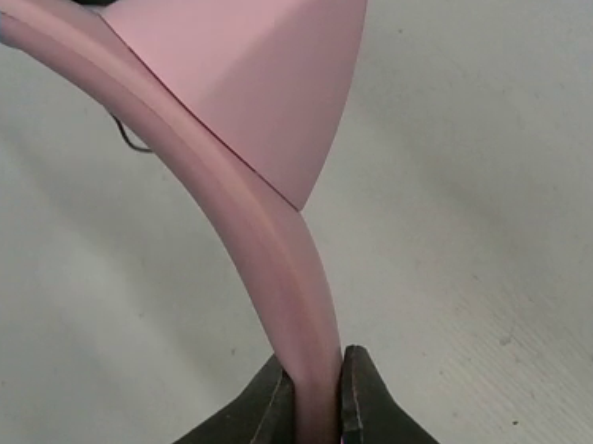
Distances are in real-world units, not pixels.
**Question:** Measure point (107, 51) to point (514, 108), straight line.
**Answer:** About 30.7cm.

**Question:** How far does point (585, 298) sit from point (330, 332)?
**Answer:** About 25.3cm.

**Question:** Which is closer to the camera if you compare point (107, 51) and point (49, 219)?
**Answer:** Point (107, 51).

